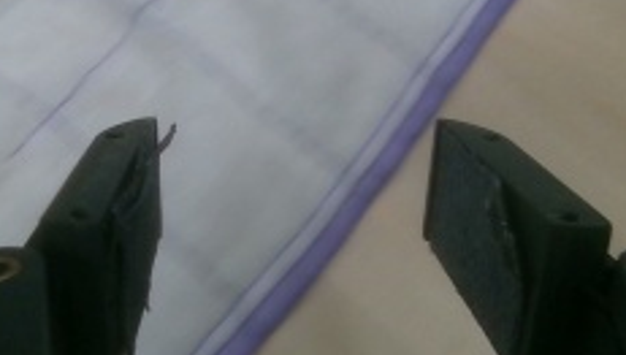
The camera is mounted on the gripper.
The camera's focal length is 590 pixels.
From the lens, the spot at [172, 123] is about 0.166 meters away.
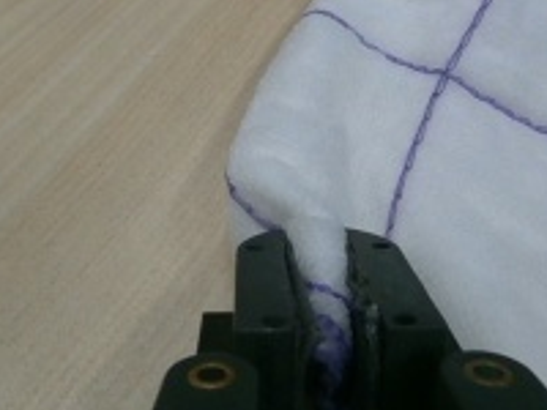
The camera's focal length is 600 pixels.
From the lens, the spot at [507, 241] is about 0.120 meters away.
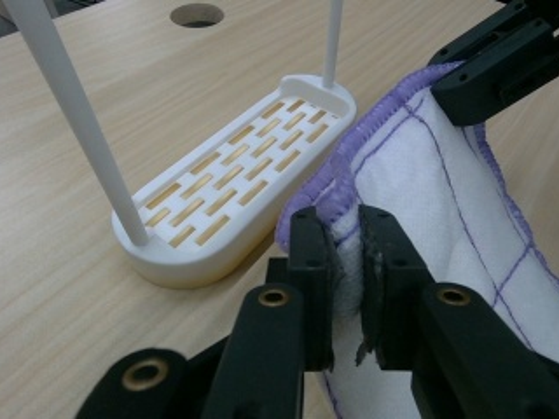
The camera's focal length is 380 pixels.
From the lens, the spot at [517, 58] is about 0.120 meters away.
